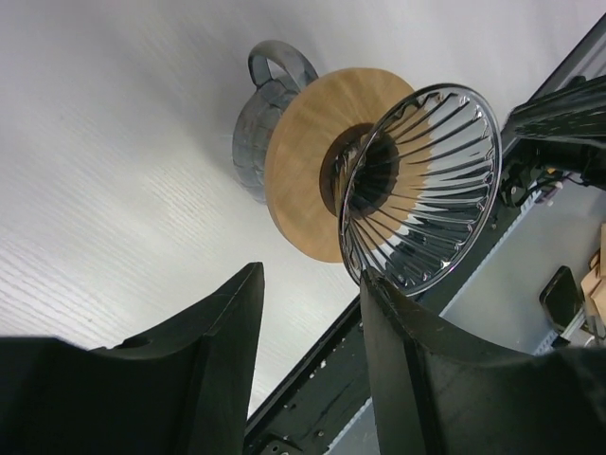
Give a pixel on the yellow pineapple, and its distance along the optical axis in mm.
I can't tell, because I don't see any yellow pineapple.
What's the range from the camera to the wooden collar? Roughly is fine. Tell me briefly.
About 206 mm.
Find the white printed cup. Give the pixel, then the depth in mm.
I'd need a view that shows the white printed cup, and this one doesn't.
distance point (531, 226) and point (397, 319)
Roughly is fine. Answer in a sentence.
It's about 577 mm.
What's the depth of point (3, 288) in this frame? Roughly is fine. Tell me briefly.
Somewhere near 241 mm.
